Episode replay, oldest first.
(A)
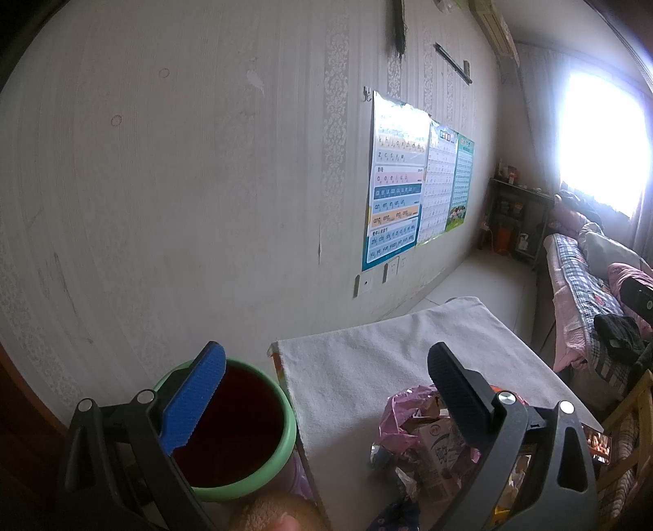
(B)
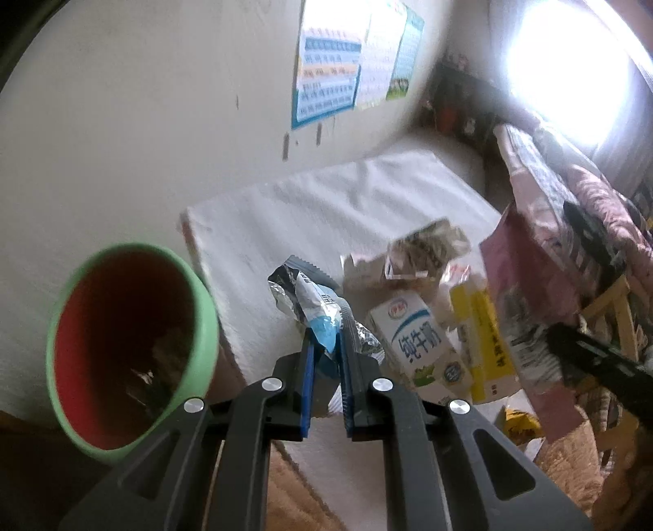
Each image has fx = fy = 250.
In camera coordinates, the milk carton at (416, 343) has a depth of 19 centimeters.
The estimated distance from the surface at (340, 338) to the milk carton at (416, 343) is 12 centimeters.
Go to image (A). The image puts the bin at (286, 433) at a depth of 27 centimeters.
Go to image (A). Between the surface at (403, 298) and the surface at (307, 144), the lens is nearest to the surface at (307, 144).
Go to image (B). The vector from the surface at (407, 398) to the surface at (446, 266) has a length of 22 centimeters.
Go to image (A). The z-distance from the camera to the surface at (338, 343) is 47 centimeters.
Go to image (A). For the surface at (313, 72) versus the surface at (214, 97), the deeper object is the surface at (313, 72).
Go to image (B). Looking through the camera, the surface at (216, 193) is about 51 centimeters away.
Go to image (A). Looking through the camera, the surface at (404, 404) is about 28 centimeters away.
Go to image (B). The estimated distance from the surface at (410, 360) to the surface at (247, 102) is 56 centimeters.
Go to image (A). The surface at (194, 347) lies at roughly 49 centimeters from the camera.
